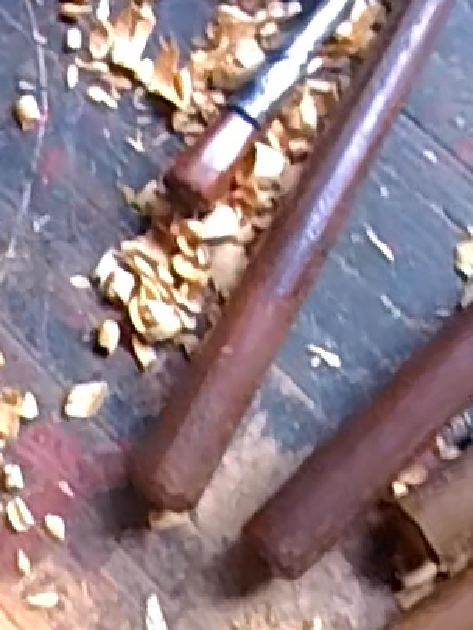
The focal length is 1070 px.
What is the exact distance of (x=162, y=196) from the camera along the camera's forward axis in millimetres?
274

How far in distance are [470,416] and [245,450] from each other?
5.6cm

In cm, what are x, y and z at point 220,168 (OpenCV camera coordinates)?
(-0.4, -3.6, 26.5)

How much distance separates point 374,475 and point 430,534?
1.8 centimetres

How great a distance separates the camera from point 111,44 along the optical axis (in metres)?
0.286

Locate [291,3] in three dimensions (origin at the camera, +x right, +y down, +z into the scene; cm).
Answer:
(1.5, -8.4, 29.0)

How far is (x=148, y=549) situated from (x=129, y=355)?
0.155 feet

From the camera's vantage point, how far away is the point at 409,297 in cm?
27.2

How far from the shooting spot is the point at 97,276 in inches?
10.55

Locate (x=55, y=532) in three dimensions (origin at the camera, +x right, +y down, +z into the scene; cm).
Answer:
(-4.3, 5.1, 25.1)

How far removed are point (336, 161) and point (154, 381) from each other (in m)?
0.070

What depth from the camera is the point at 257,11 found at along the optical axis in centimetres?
28.9

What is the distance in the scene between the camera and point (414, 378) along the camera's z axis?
24.9 centimetres

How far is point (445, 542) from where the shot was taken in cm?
24.3

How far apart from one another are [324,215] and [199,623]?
10.1 centimetres

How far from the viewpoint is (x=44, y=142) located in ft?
0.913

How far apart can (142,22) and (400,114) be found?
74 mm

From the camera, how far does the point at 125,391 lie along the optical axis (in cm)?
26.2
